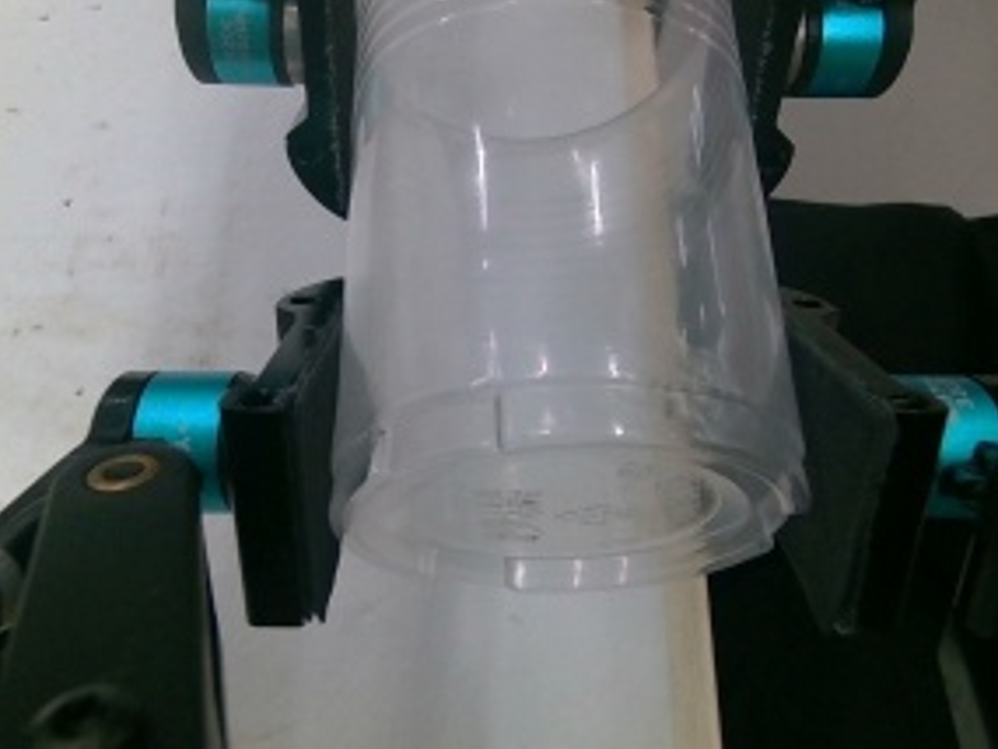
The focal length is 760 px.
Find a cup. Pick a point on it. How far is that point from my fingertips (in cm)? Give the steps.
Where the fingertips would meet: pixel (544, 379), depth ≈ 11.4 cm
Cup: pixel (562, 309), depth ≈ 8.0 cm
Ahead = object depth - fingertip depth = 8.0 - 11.4 = -3.4 cm
Right of the fingertips ≈ -0.1 cm
Down from the fingertips ≈ -0.9 cm
Straight-line distance = √(ahead² + right² + down²) = √((-3.4)² + (-0.1)² + (-0.9)²) = 3.5 cm
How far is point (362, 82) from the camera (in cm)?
10.0
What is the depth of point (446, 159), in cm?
8.8
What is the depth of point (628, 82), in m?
0.089
